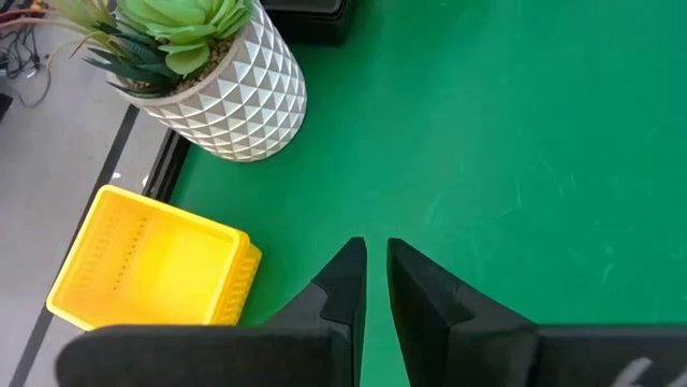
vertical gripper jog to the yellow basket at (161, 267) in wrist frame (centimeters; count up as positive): -12.7
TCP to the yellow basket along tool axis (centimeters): 20.1
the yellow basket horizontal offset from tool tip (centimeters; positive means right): -19.4
